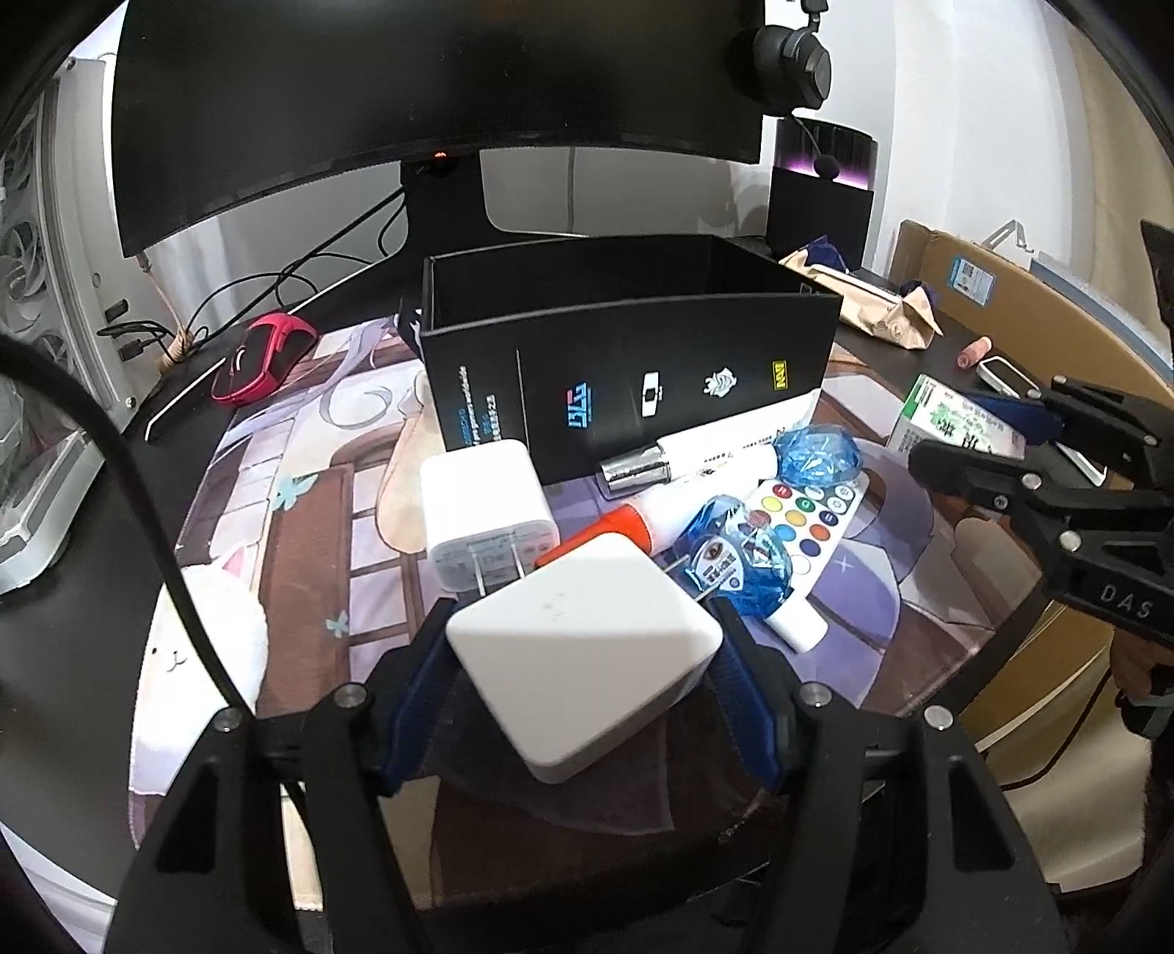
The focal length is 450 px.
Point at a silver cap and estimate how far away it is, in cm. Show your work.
Location: (642, 468)
Edge pixels: (599, 480), (667, 461)
Apparent size = sqrt((667 - 599)^2 + (480 - 461)^2) = 71 px
Real size: about 2.7 cm
Depth = focal length * real size / apparent size = 450 * 2.7 / 71 = 17.1 cm
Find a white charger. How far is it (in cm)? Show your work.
Location: (486, 511)
Edge pixels: (425, 538), (543, 492)
Apparent size = sqrt((543 - 425)^2 + (538 - 492)^2) = 127 px
Real size: about 4.0 cm
Depth = focal length * real size / apparent size = 450 * 4.0 / 127 = 14.2 cm
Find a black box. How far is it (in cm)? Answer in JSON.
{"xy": [585, 349], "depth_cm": 14.7}
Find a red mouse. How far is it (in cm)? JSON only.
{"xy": [275, 343], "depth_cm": 25.2}
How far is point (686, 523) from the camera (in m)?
0.146
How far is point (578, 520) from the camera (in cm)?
16.8
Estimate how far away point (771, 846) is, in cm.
8.2
